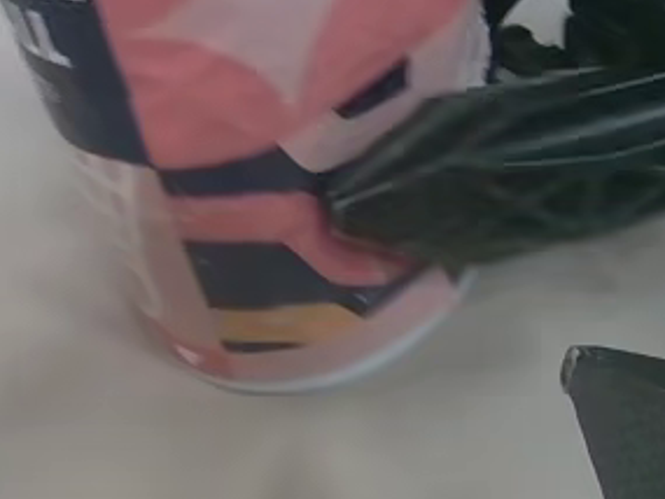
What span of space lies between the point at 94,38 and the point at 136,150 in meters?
0.018

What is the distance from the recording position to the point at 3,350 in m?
0.163

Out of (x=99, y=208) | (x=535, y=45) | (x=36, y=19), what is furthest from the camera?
(x=535, y=45)

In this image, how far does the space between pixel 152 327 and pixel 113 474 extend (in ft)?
0.128

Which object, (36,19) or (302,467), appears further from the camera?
(302,467)

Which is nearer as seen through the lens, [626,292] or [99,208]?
[99,208]

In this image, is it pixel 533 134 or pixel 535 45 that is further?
pixel 535 45

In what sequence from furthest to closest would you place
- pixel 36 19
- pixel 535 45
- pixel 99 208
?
1. pixel 535 45
2. pixel 99 208
3. pixel 36 19

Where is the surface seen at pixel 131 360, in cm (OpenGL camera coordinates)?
(-3.7, -2.0, -16.8)

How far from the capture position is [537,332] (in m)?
0.193

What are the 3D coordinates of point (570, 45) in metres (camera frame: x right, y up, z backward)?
(0.045, 0.039, -0.197)

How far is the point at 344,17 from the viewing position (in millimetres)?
129

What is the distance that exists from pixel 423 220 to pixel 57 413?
69 millimetres

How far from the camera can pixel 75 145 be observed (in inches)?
5.54

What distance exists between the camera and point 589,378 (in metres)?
0.102

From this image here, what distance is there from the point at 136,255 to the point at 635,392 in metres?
0.085

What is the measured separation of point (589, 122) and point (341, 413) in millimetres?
62

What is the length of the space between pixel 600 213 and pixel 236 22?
2.71 inches

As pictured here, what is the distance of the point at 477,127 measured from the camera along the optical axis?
14.4 cm

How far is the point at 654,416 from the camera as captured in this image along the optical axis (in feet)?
0.296

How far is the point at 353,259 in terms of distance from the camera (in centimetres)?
15.1

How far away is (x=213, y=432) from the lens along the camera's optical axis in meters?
0.156

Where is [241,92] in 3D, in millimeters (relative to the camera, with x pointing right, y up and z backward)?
(-13, 21, -128)
